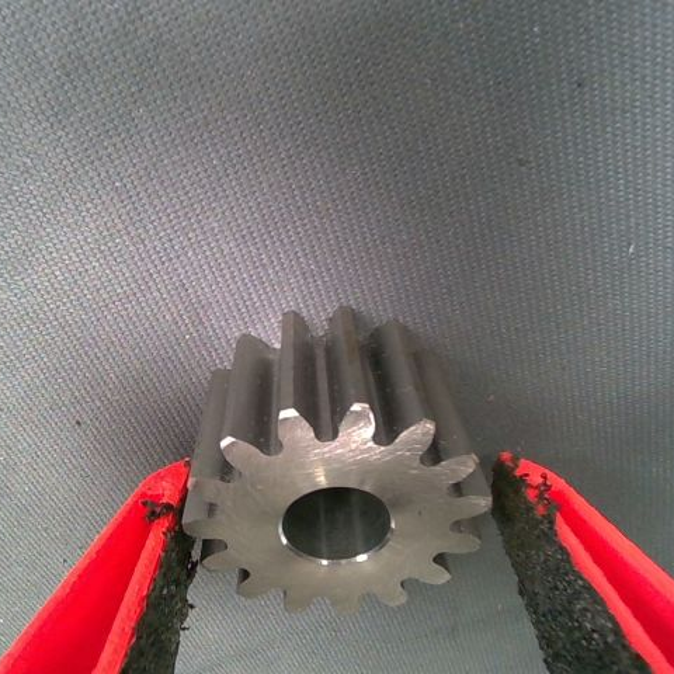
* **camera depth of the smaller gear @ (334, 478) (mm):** 71
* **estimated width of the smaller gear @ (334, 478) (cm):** 4.2
